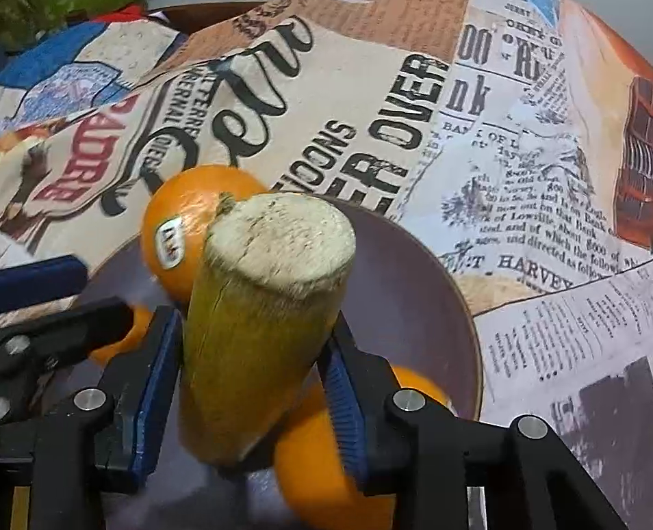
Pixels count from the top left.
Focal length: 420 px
closest to lens, the dark plate near (456, 306) or pixel (384, 72) ... the dark plate near (456, 306)
closest to lens, pixel (530, 195) or pixel (232, 444) ... pixel (232, 444)
closest to lens, pixel (287, 206) or pixel (490, 247) ... pixel (287, 206)
closest to lens, pixel (224, 74) or pixel (471, 303) ... pixel (471, 303)
